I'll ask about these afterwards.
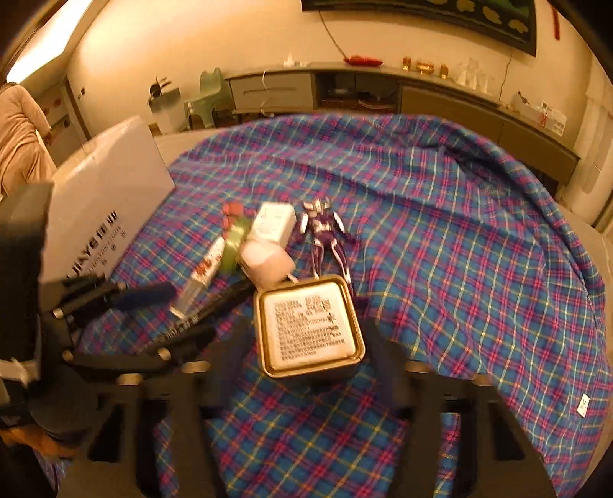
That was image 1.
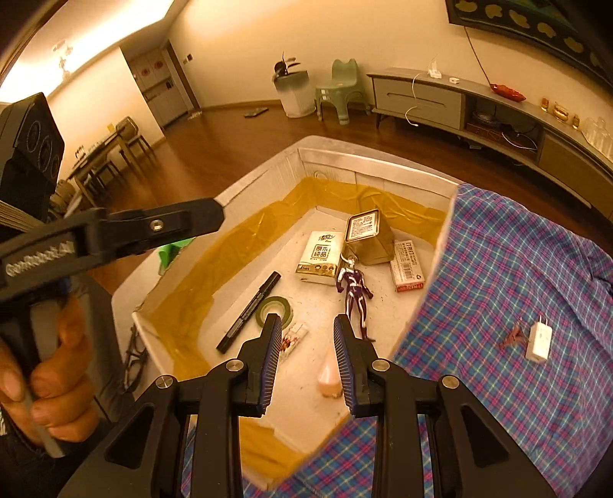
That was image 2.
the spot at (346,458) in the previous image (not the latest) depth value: 10 centimeters
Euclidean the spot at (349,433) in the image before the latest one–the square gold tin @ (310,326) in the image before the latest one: 7 centimeters
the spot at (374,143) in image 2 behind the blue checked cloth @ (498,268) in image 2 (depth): 113 centimeters
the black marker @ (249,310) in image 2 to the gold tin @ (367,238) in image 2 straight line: 17 centimeters
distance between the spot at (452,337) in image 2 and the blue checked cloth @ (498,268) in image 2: 14 centimeters
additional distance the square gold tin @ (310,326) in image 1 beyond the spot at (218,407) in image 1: 4 centimeters
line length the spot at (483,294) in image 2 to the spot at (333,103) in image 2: 180 centimeters
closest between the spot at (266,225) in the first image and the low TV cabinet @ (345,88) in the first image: The spot at (266,225) in the first image
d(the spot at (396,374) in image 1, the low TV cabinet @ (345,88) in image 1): 162 centimeters
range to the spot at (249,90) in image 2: 254 centimeters
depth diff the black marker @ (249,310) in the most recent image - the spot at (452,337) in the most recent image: 8 centimeters
